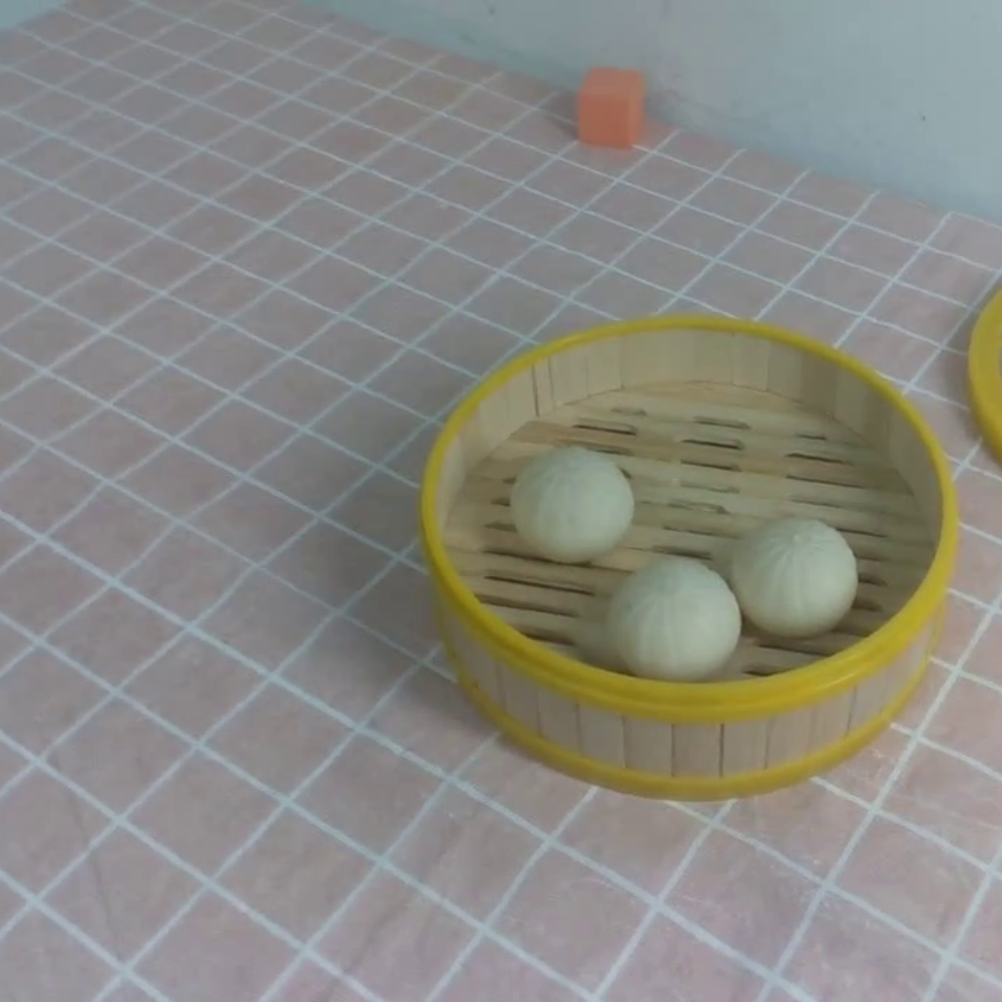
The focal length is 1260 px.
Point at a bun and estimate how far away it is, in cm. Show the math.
Pixel: (675, 619)
Edges: (605, 609), (740, 628)
Span in pixels = √((740 - 605)² + (628 - 609)²) = 136 px
Actual span ≈ 5.1 cm
Depth = focal length · actual span / span in pixels = 1260 · 5.1 / 136 = 47.2 cm
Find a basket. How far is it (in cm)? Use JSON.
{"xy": [686, 692], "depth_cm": 44.5}
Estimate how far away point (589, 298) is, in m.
0.73
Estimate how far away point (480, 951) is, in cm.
45.7
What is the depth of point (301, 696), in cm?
53.7
